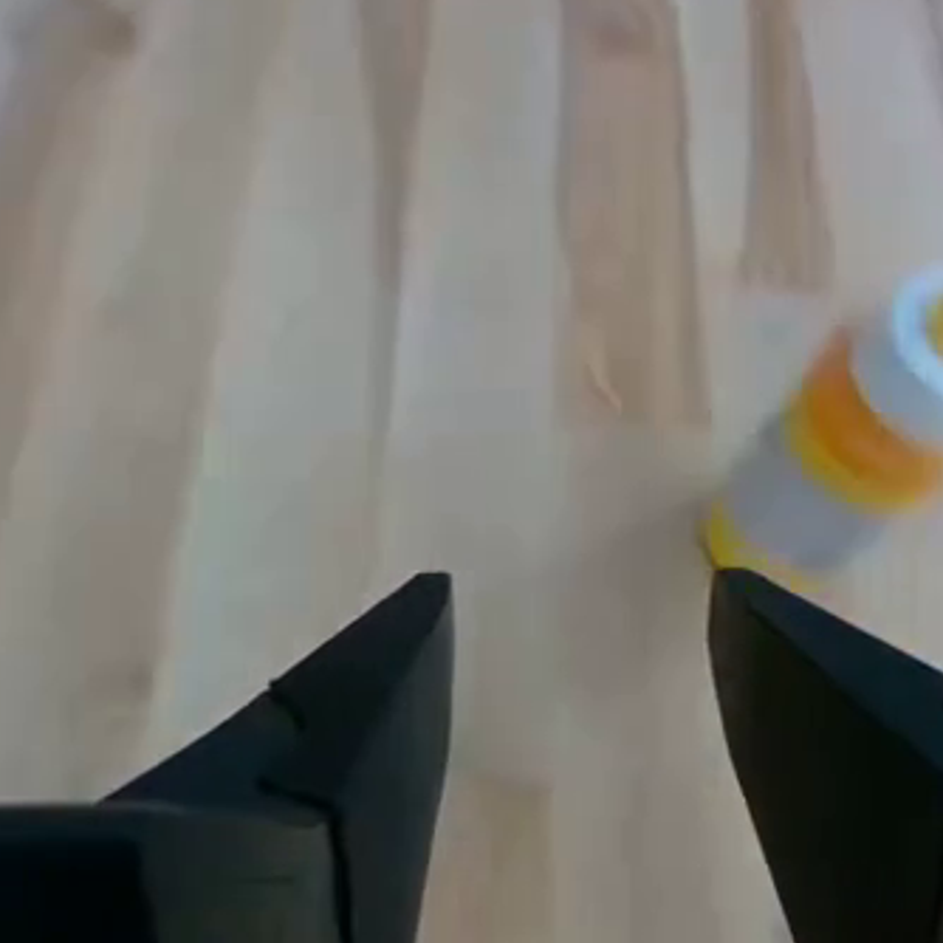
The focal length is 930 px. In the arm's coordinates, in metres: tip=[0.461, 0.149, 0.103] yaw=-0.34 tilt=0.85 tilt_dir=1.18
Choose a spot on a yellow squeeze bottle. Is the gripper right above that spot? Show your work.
Yellow squeeze bottle: pixel (924, 379)
Spot straight below the gripper: (530, 779)
Offset right in the image ≈ 0.058 m
Offset up in the image ≈ 0.049 m
Image right, in the arm's axes = (cos(yaw), sin(yaw)) = (cos(-0.34), sin(-0.34)) = (0.943, -0.333)
Image up, in the arm's axes = (-sin(yaw), cos(yaw)) = (0.333, 0.943)
Move = offset right × image right + offset up × image up = 0.058 × (0.943, -0.333) + 0.049 × (0.333, 0.943) = (0.071, 0.027) m
Goal = tip + move = (0.461, 0.149) + (0.071, 0.027) = (0.532, 0.176) m
Distance to move = √(0.071² + 0.027²) = 0.076 m
Lined up (within 0.02 m)? 0.076 ≥ 0.02, so no
